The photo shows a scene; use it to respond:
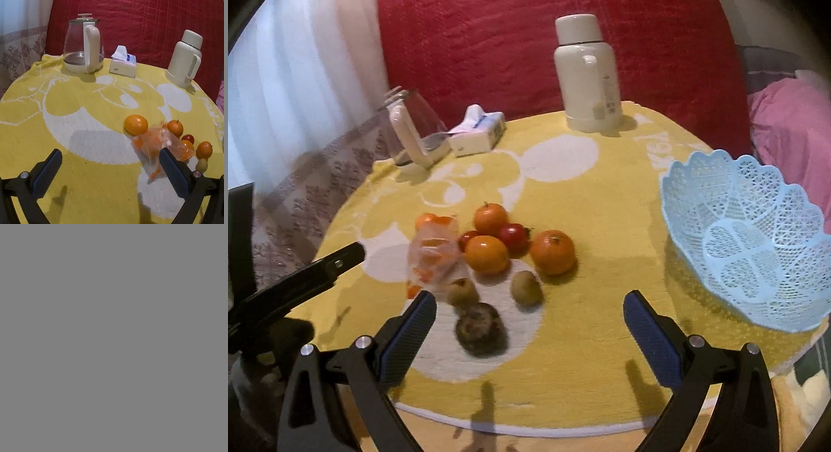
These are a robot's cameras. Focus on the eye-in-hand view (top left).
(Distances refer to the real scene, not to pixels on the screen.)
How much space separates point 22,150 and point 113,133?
17.5 centimetres

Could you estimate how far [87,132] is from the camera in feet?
0.712

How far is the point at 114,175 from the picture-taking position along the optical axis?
0.163m

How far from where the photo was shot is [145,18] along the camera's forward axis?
0.710 meters

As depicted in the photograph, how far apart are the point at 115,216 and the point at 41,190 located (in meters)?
0.113

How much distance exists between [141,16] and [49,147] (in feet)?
3.372

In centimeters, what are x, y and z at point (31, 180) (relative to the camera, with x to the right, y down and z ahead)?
(-5.5, 4.7, 5.9)

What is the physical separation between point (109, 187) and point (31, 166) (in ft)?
0.415

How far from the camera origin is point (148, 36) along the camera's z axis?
781 millimetres

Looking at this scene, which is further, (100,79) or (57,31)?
(57,31)

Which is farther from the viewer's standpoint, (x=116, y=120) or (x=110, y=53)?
(x=110, y=53)

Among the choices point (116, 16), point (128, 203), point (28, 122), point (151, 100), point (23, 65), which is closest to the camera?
point (128, 203)

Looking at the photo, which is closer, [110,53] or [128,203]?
[128,203]

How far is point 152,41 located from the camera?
79.8 cm

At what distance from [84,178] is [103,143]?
7.3 cm

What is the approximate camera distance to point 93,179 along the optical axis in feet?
0.504

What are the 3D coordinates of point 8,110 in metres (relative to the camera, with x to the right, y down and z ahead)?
(-0.248, -0.005, 0.209)

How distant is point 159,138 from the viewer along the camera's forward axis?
6.75 inches

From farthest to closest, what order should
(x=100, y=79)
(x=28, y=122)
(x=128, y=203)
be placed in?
1. (x=100, y=79)
2. (x=28, y=122)
3. (x=128, y=203)

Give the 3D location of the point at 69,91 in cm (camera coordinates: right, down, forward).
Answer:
(-11.0, -5.2, 29.5)

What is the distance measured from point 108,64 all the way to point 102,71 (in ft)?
0.247

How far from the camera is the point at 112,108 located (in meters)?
0.277

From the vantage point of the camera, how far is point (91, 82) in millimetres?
346
